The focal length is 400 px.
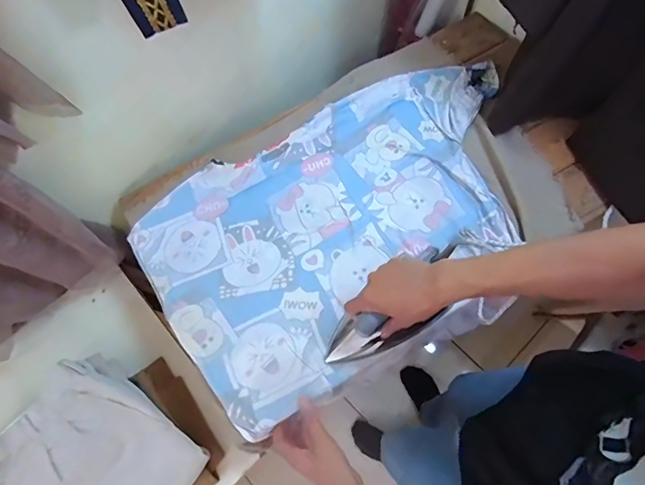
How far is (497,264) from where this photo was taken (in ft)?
1.47

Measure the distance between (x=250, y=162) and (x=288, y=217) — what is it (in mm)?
134

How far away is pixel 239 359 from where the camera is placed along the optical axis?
61.4cm

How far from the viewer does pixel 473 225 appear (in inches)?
25.82

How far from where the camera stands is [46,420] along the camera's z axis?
0.64m

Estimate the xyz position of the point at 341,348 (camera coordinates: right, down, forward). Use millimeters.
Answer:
(30, 163, 620)

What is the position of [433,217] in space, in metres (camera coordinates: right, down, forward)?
(0.186, -0.041, 0.671)

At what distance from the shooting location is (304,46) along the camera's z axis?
932 mm

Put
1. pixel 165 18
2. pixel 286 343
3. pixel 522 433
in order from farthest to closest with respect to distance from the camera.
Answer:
pixel 286 343 → pixel 522 433 → pixel 165 18

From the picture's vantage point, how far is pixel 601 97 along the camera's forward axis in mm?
621

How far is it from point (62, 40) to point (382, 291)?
0.51m

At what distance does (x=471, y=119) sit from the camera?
70.8 centimetres

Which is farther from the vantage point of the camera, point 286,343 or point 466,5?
point 466,5

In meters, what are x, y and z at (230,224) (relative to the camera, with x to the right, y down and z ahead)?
(-0.160, -0.032, 0.701)

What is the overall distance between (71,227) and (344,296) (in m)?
0.45

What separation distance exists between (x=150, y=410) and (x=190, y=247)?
0.27 meters

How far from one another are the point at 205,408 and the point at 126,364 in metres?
0.16

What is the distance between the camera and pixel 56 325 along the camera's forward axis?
0.80 m

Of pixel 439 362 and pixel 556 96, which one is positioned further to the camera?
pixel 439 362

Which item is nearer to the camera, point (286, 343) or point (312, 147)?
point (286, 343)

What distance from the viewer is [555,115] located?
680 mm

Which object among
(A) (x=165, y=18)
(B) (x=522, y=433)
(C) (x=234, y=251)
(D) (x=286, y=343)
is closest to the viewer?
(A) (x=165, y=18)

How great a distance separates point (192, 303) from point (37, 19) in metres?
0.42
